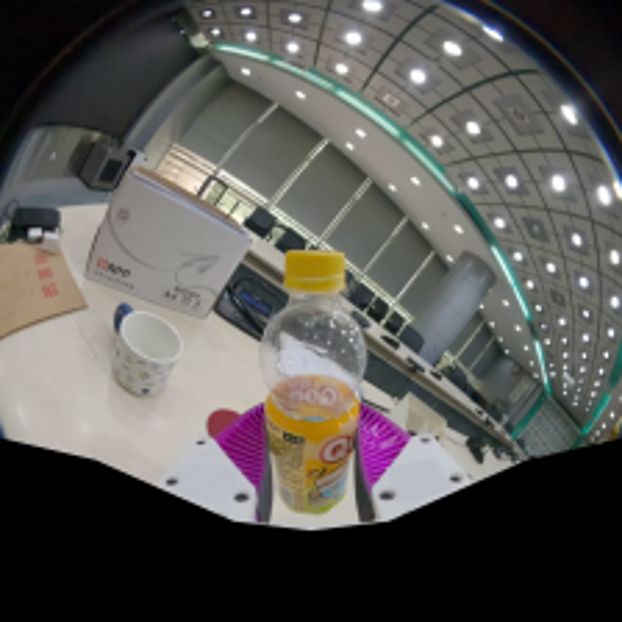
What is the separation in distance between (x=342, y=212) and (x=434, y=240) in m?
2.475

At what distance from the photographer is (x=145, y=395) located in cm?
26.5

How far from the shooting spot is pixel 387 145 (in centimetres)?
306.2

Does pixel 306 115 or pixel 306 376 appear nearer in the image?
pixel 306 376

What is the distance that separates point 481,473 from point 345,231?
5317mm

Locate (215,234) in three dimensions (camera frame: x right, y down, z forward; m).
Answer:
(-0.186, -0.146, 0.429)

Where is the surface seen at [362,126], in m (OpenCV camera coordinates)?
(0.803, -2.893, 2.926)

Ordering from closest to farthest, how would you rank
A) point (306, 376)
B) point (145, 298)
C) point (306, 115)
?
point (306, 376) < point (145, 298) < point (306, 115)

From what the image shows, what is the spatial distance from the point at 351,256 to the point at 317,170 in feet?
7.143

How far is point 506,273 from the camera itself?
3502mm

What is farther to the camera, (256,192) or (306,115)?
(256,192)

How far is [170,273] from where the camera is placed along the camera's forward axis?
42.5 cm

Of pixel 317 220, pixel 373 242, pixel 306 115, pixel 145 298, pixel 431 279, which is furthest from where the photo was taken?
pixel 431 279

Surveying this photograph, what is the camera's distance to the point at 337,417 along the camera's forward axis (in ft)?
0.343

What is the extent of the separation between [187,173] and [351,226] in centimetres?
386.6

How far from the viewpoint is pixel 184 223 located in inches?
14.98

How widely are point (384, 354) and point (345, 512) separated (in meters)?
1.882

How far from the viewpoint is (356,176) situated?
4.873 m

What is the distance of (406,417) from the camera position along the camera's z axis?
62.8 cm

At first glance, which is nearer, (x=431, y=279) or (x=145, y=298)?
(x=145, y=298)

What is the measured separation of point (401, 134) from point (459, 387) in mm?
4205

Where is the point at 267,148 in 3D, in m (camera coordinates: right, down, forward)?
(-0.902, -3.364, 4.171)

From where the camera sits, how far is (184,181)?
398.8 centimetres
